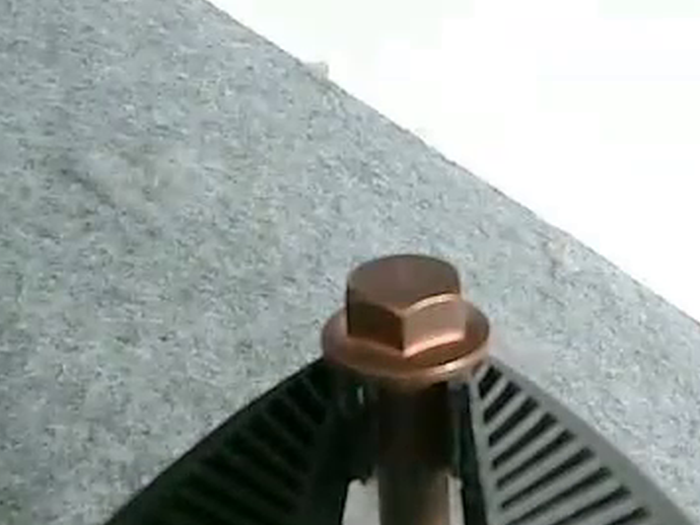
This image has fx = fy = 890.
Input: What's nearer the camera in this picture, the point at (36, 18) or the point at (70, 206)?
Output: The point at (70, 206)
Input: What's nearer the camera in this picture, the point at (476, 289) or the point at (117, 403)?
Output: The point at (117, 403)
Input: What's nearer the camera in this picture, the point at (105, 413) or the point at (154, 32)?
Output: The point at (105, 413)
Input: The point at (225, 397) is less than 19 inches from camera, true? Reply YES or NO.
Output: YES
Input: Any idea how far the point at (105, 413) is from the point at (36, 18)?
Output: Around 7.2 inches
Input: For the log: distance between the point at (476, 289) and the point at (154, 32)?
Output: Around 7.1 inches
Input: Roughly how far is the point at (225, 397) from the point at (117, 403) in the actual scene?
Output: Around 1.4 inches
